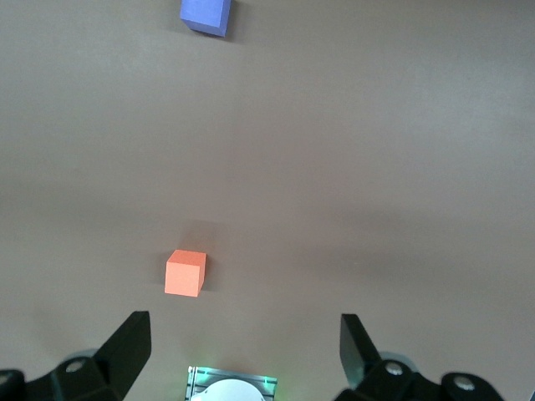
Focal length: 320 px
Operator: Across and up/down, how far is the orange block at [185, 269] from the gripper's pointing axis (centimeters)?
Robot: 13.6 cm left, 10.8 cm down
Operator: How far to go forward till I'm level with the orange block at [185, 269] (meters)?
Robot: 0.402 m
